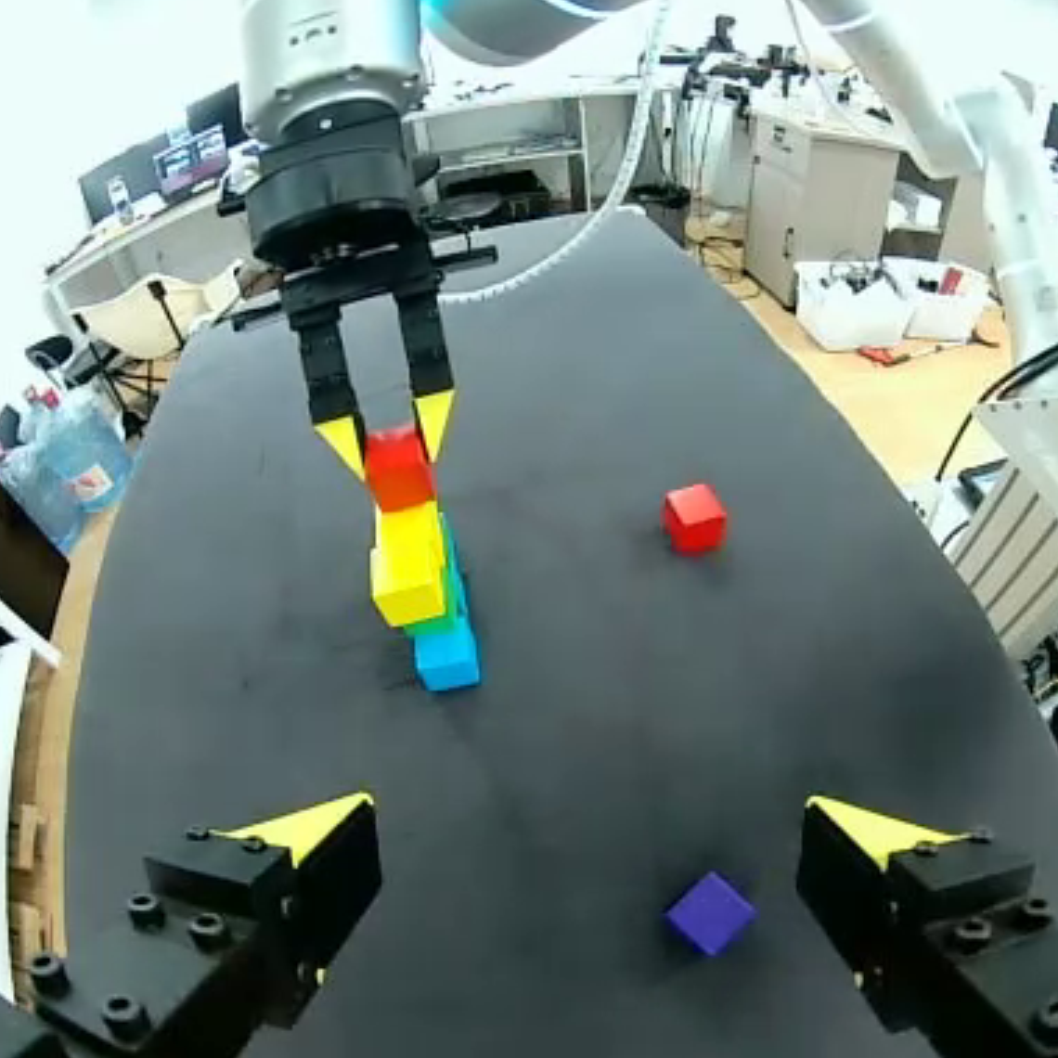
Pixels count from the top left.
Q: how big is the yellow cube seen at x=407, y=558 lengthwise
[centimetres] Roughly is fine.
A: about 6 cm
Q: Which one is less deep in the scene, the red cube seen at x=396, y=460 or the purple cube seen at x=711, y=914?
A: the purple cube
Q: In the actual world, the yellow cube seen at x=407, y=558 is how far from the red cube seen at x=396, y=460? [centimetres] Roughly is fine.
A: about 5 cm
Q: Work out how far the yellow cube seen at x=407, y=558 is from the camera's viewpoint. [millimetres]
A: about 280 mm
